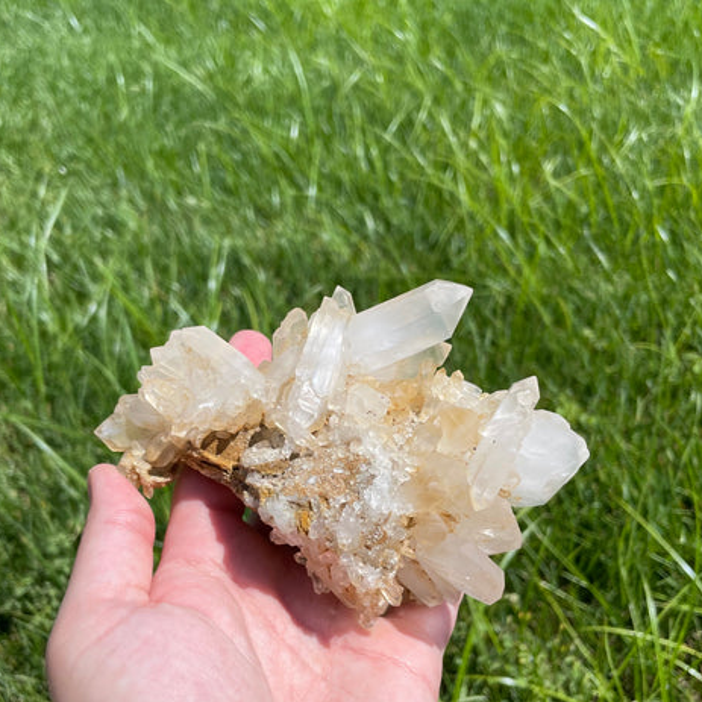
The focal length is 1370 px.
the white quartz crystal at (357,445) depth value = 304 mm
